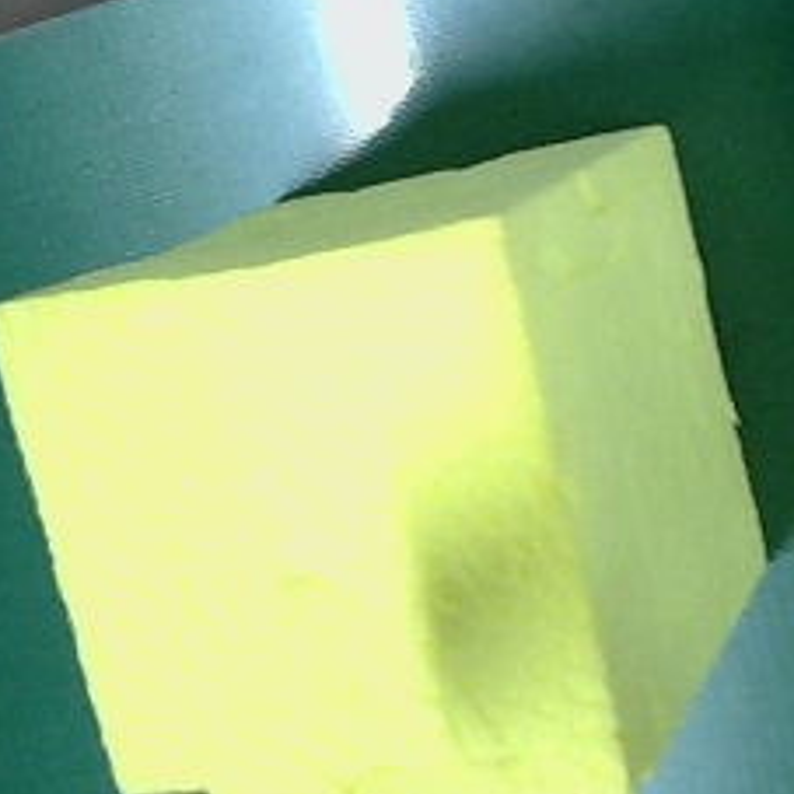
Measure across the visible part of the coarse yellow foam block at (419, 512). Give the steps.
Real size: about 8.0 cm
Edges: (66, 592), (734, 441)
Size in the image = sqrt((734 - 66)^2 + (592 - 441)^2) = 685 px
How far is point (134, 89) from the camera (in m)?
0.231
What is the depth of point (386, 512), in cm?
15.5
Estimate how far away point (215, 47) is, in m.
0.225
